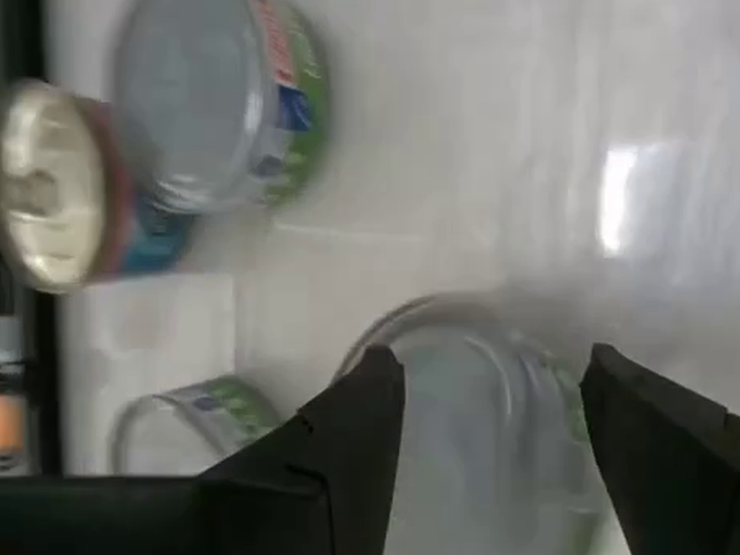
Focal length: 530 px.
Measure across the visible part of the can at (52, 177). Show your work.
Actual size ≈ 9.2 cm
Endpoints: (2, 111), (126, 275)
Apparent size = √((126 - 2)² + (275 - 111)²) = 206 px
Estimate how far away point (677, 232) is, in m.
0.139
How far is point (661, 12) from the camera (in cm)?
13.6
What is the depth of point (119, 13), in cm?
25.1
